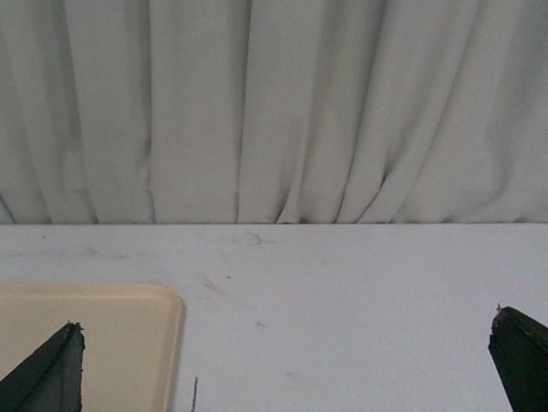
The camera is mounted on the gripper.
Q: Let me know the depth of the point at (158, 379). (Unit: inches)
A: 16.0 inches
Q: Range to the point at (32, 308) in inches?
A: 18.7 inches
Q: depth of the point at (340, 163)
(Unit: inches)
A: 22.8 inches
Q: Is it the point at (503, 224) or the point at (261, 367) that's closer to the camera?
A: the point at (261, 367)
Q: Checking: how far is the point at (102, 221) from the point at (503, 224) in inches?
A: 19.5 inches
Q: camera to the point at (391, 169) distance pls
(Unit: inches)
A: 23.0 inches
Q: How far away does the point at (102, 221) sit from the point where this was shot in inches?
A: 23.6 inches
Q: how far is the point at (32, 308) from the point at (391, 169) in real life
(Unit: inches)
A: 16.2 inches
